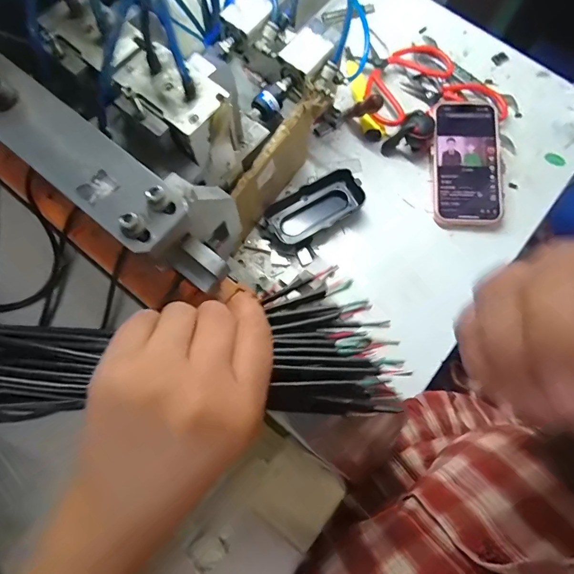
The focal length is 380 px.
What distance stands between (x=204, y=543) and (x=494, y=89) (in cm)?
58.1

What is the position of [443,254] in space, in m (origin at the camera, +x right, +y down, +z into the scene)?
(0.174, -0.036, 0.421)

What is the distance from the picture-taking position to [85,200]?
0.20 m

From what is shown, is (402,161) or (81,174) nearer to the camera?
(81,174)

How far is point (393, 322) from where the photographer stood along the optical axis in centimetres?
40.7

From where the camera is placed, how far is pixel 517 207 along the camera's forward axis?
43.2 cm

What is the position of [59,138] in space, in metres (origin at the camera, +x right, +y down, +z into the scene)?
(-0.130, -0.086, 0.216)

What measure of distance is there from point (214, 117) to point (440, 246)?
28.7 cm

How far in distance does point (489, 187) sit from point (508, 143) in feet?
0.24

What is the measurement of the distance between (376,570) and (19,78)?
35.6cm

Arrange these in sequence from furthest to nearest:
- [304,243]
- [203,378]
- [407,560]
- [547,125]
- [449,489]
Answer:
[547,125], [304,243], [449,489], [407,560], [203,378]

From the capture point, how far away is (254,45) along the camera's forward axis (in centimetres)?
38.5

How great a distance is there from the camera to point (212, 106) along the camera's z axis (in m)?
0.25

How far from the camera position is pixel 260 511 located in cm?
23.8

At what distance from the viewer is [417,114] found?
42.8 cm

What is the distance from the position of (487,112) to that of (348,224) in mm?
213

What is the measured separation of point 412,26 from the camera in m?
0.51

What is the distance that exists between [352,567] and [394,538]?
0.099 ft

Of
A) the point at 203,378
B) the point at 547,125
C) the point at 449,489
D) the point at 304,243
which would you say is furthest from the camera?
the point at 547,125

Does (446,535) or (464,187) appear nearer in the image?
(446,535)

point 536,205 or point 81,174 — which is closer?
point 81,174

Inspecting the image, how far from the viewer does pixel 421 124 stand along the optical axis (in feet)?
1.37

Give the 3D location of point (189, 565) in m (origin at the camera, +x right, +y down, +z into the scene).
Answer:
(-0.060, 0.171, 0.231)
